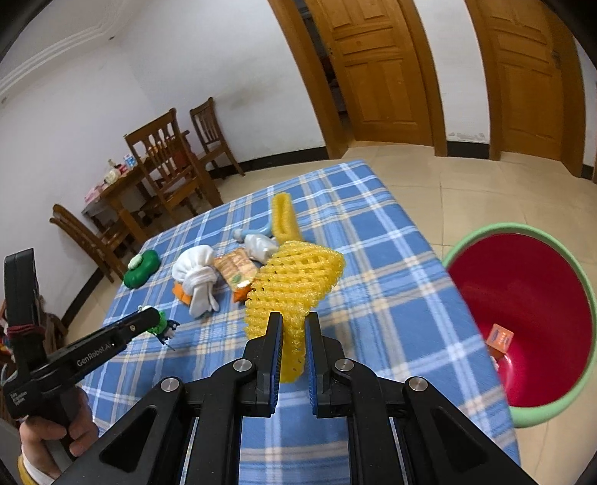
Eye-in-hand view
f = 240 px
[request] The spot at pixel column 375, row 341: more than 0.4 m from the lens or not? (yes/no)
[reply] No.
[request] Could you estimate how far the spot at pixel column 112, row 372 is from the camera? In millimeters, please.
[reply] 233
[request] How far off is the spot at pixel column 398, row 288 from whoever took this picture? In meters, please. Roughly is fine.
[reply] 0.21
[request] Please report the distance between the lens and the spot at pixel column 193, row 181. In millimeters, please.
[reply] 1530
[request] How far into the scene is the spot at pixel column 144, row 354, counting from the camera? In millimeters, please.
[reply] 246
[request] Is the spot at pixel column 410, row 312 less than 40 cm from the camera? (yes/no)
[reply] Yes.
